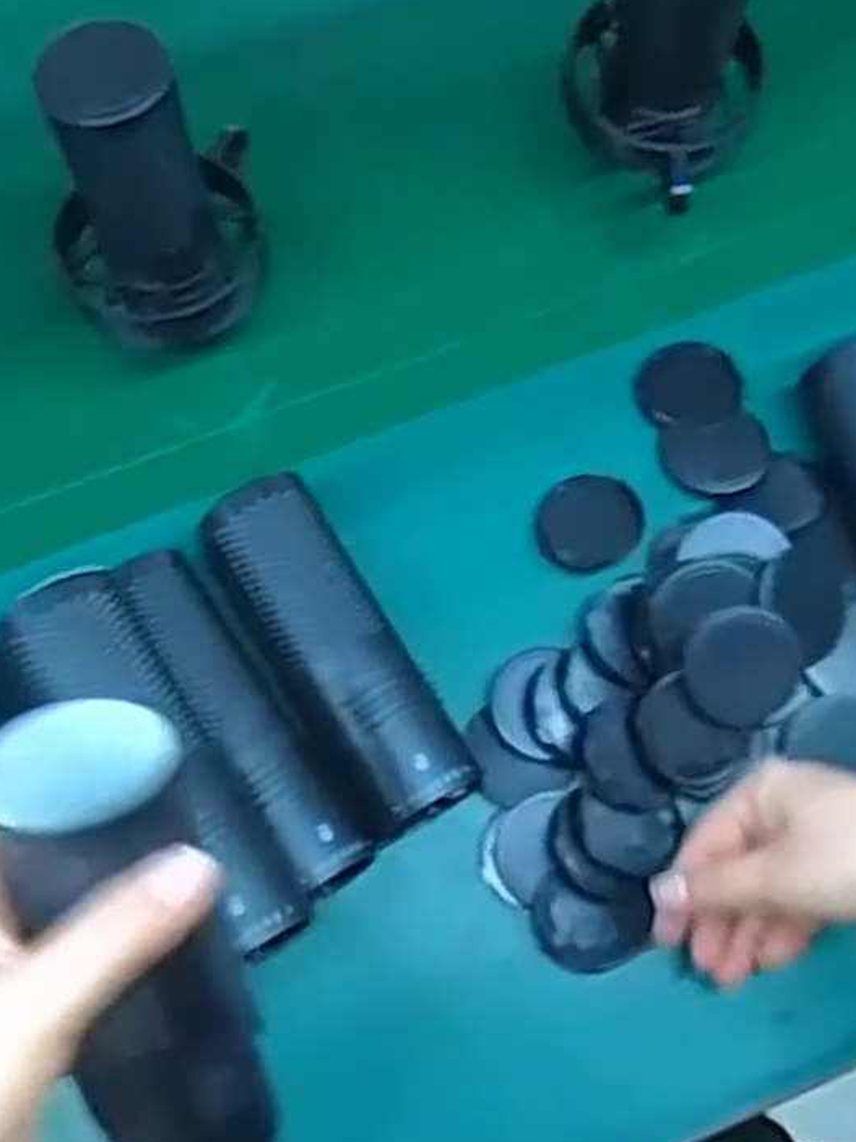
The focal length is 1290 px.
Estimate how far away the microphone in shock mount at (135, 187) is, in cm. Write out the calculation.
Edges: (128, 20), (171, 353)
Physical span ≈ 15.0 cm
Apparent span = √((171 - 128)² + (353 - 20)²) = 336 px
Depth = focal length × physical span / apparent span = 1290 × 15.0 / 336 = 57.6 cm
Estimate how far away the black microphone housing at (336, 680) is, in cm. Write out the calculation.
Edges: (234, 493), (432, 815)
Physical span ≈ 16.7 cm
Apparent span = √((432 - 234)² + (815 - 493)²) = 378 px
Depth = focal length × physical span / apparent span = 1290 × 16.7 / 378 = 57.0 cm
